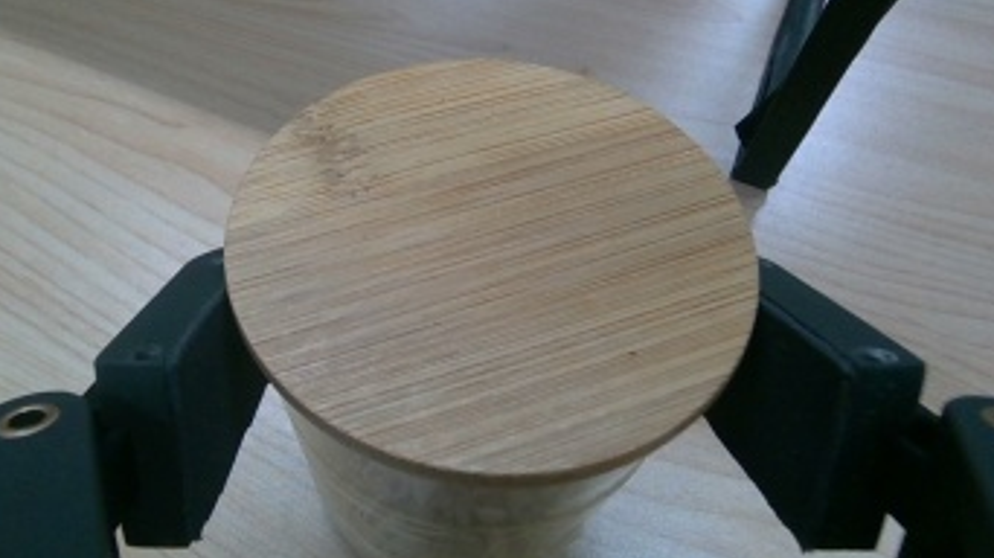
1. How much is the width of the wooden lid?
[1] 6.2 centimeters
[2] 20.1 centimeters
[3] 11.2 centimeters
[1] 6.2 centimeters
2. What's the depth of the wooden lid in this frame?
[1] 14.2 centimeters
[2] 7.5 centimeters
[2] 7.5 centimeters
